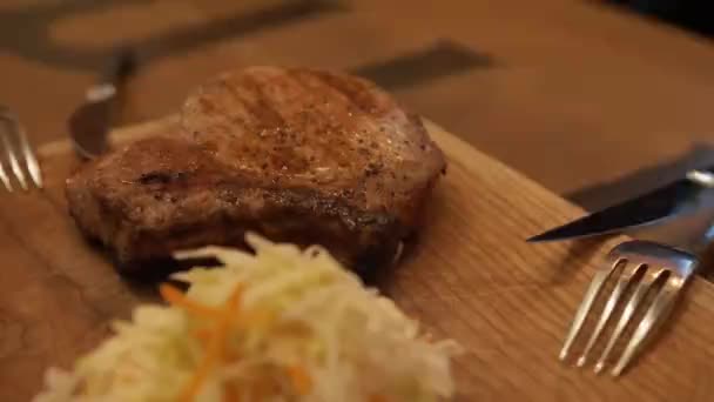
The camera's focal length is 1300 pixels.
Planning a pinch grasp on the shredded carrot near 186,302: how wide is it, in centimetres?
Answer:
Side to side, the width of the shredded carrot near 186,302 is about 0.3 centimetres.
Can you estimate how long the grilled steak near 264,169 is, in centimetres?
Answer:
Lengthwise, the grilled steak near 264,169 comes in at around 12.8 centimetres.
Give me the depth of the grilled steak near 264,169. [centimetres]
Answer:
The grilled steak near 264,169 is at a depth of 44.3 centimetres.
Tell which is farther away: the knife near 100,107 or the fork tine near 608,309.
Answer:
For the knife near 100,107 versus the fork tine near 608,309, the deeper object is the knife.
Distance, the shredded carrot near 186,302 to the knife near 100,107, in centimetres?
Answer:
The actual distance between the shredded carrot near 186,302 and the knife near 100,107 is close to 21.5 centimetres.
